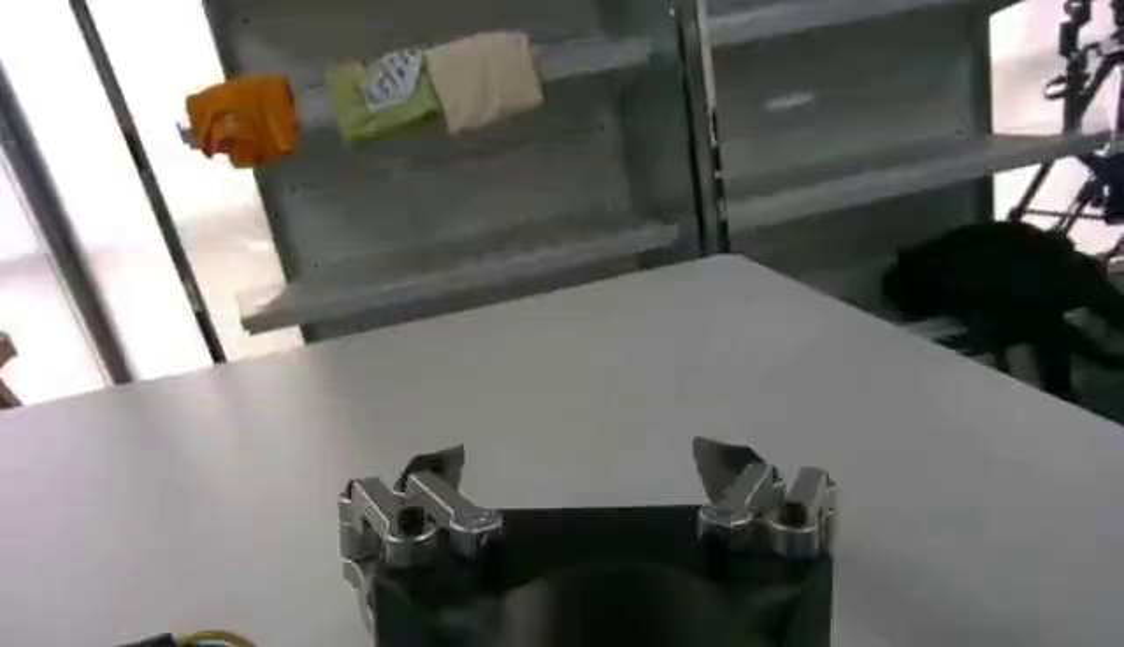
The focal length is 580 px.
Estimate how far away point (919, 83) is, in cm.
154.8
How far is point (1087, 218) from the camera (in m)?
1.697
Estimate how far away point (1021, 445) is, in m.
0.256
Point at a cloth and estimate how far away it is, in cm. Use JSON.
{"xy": [482, 65], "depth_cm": 107.8}
